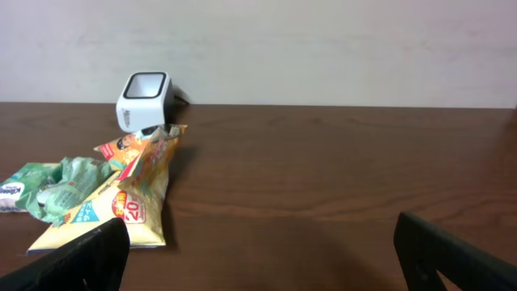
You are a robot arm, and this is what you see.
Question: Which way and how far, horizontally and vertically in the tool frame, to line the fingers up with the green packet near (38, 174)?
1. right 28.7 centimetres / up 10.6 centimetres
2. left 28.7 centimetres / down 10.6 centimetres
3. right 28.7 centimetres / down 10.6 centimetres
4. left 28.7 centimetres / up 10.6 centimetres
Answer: 2

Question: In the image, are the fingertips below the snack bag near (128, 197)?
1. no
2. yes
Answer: 2

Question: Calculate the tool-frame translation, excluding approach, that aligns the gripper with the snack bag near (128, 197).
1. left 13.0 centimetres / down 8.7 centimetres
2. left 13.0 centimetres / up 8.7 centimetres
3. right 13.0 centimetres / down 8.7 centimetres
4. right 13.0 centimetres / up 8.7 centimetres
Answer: 1

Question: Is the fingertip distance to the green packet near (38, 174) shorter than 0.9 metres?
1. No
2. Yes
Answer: 2

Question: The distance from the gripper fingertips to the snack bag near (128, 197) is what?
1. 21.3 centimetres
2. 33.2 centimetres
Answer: 1

